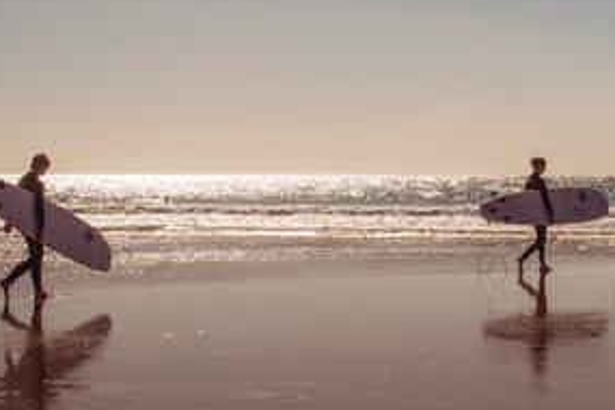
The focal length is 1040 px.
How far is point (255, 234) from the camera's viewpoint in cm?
3460

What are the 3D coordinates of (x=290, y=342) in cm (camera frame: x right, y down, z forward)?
(-17, 151, 1159)

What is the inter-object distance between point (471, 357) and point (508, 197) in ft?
34.7

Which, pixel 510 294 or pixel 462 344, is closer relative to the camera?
pixel 462 344

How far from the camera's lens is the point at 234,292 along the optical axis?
16656mm

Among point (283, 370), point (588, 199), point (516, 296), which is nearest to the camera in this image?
point (283, 370)

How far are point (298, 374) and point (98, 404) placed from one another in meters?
1.94

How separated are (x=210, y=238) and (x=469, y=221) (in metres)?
15.5

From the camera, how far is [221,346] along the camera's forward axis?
37.2ft

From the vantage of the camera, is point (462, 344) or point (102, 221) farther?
point (102, 221)

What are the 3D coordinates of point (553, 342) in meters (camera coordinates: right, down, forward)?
(2.73, 1.52, 11.37)

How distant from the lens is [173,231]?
118 ft

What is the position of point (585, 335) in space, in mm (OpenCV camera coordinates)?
(3223, 1516, 11829)

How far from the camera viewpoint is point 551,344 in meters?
11.2

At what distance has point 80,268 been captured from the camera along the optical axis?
21378 millimetres

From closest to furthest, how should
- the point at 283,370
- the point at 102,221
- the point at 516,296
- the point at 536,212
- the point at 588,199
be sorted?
the point at 283,370
the point at 516,296
the point at 536,212
the point at 588,199
the point at 102,221

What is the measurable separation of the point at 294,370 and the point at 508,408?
249 cm

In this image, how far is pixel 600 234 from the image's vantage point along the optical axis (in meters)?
32.5

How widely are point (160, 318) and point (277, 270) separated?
6936 millimetres

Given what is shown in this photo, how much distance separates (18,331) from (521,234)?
23.4 m

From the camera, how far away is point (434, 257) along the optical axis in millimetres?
23342

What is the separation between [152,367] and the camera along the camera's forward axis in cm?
1020
